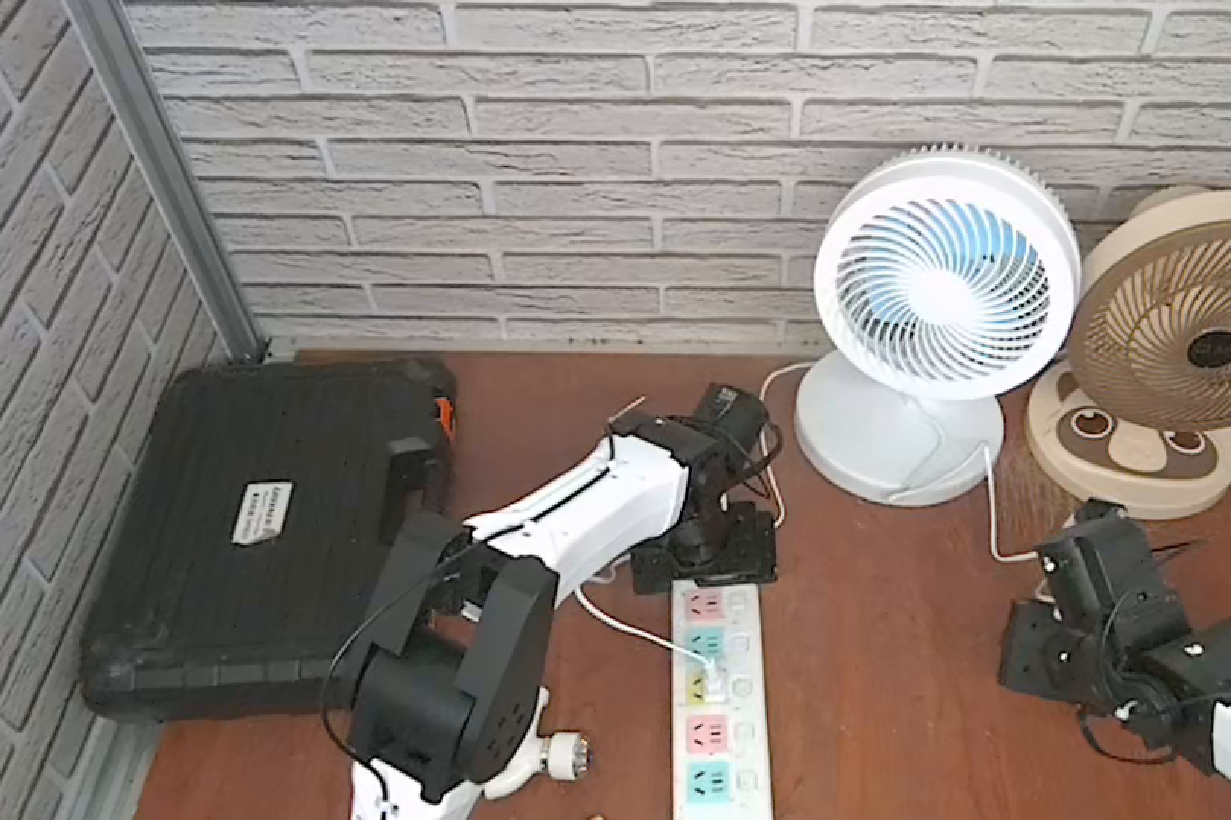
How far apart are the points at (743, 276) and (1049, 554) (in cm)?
58.6
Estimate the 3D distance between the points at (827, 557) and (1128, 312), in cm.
35.2
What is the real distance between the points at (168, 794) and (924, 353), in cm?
73.7
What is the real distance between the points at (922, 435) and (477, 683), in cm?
65.1
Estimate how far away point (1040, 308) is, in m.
0.905
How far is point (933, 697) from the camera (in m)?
0.972
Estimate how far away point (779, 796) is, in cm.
90.8
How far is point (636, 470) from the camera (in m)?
0.720
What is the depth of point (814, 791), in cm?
91.8
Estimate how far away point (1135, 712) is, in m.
0.619
